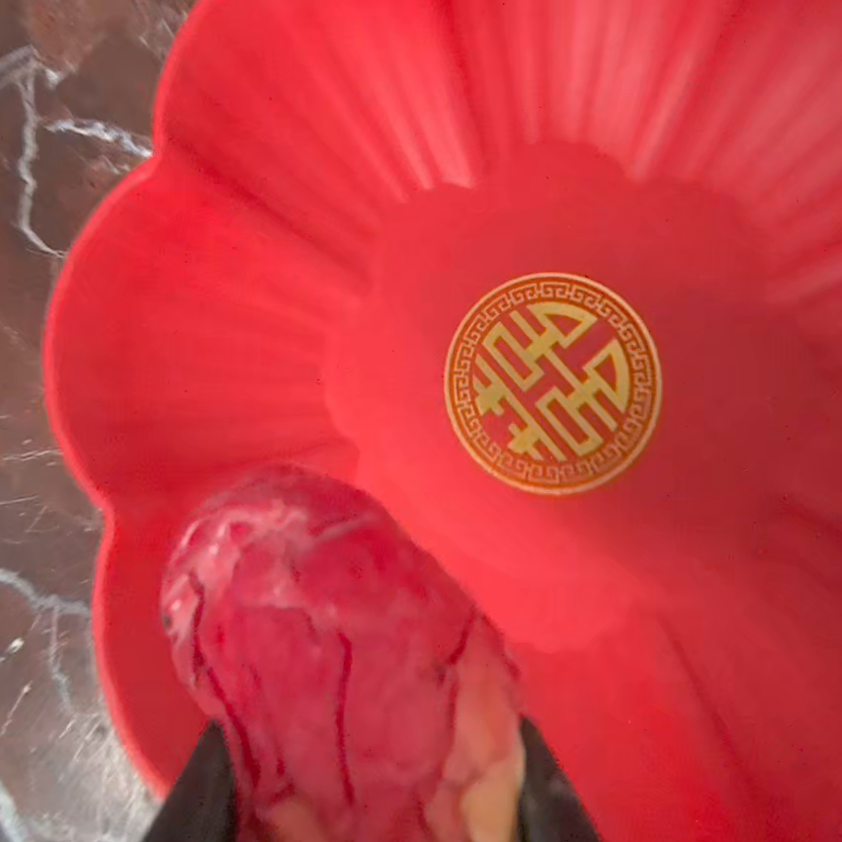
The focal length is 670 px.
<question>To pick up the gold emblem at pixel 553,383, how wide is it across?
[1] 3.7 cm [2] 6.0 cm</question>
<answer>[2] 6.0 cm</answer>
